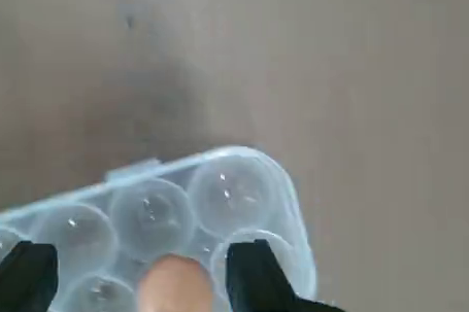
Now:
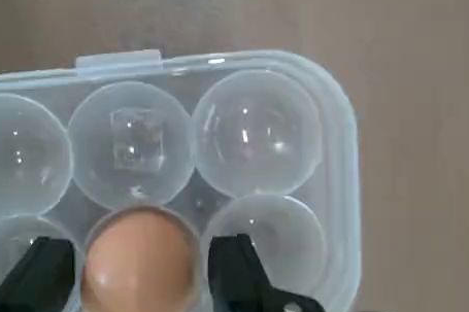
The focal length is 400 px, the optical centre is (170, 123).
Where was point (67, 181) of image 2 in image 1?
[115, 249]
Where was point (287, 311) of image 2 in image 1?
on the gripper
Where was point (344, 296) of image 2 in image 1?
[306, 290]
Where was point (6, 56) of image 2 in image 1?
[55, 169]
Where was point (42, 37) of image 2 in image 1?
[77, 152]
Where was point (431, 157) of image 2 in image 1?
[357, 180]
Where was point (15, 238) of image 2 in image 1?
[84, 290]
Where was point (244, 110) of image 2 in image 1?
[222, 179]
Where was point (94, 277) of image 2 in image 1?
[144, 307]
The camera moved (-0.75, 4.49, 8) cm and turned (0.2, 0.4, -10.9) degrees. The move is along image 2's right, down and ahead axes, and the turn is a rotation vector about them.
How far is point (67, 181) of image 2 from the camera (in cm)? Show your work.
Match in image 1: (115, 249)
Lens distortion: small
Corrected for the turn = (115, 249) rotated by (-0.2, -0.4, 10.9) degrees = (89, 238)
Disparity in y = 238 - 181 = 57 px
Pixels from centre = 238 - 123 = 115 px
Depth = (focal length × move down - pixels from centre × move ahead) / disparity = (400 × 4.49 - 115 × 8) / 57 = (1796 - 920) / 57 = 876 / 57 = 15.4 cm
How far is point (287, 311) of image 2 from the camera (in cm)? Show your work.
Match in image 1: it moves with the camera, so can't triangulate
Depth ≈ 9.4 cm
